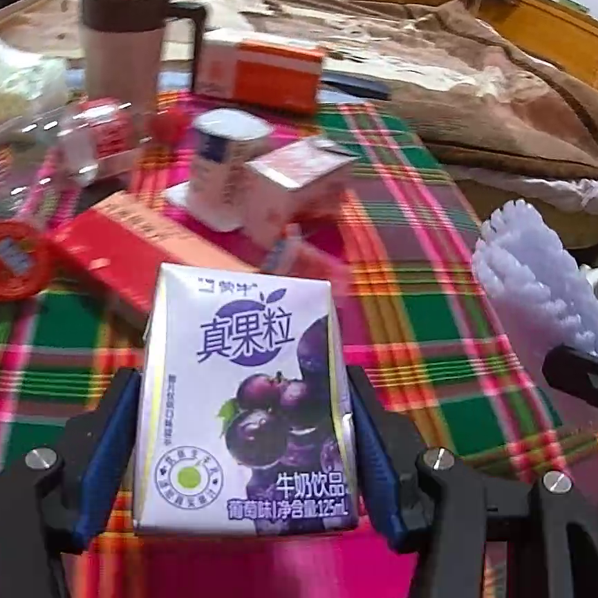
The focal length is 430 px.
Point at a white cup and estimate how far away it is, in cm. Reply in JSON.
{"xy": [229, 135], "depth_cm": 24.3}
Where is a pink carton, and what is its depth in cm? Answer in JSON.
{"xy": [303, 178], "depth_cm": 23.2}
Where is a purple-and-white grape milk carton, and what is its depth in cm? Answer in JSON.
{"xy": [245, 437], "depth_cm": 8.7}
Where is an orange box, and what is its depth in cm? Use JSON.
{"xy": [260, 69], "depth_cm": 39.2}
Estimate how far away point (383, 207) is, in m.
0.31
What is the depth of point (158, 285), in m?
0.11
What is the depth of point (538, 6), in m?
1.23
